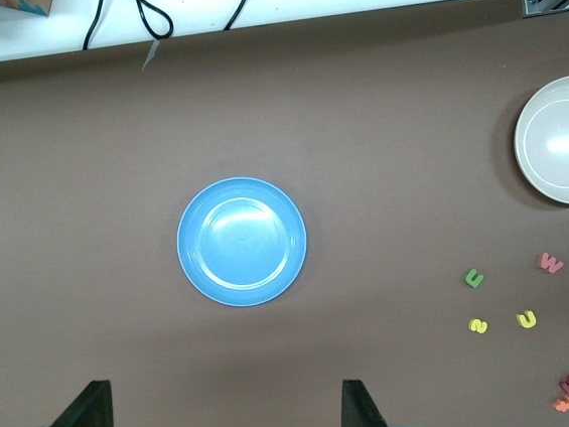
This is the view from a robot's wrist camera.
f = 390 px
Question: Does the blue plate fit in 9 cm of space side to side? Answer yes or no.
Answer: no

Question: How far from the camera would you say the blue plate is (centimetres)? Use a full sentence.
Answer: The blue plate lies at roughly 60.8 cm from the camera.

